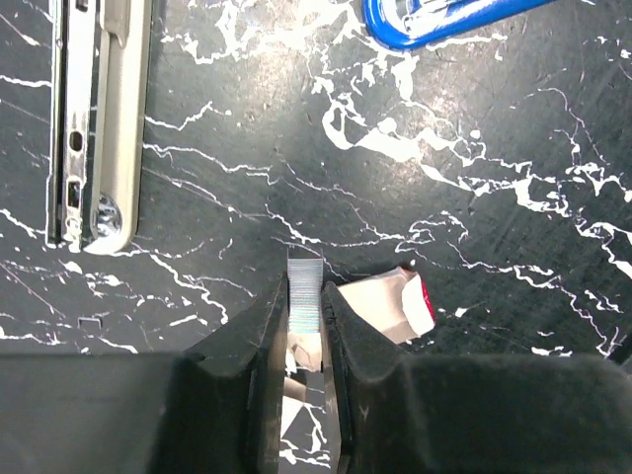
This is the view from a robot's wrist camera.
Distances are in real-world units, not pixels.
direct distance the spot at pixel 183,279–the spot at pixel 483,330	174 millimetres
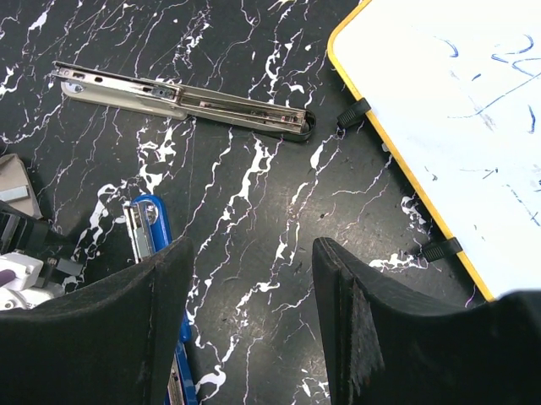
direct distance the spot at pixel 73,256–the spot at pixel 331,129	303 millimetres
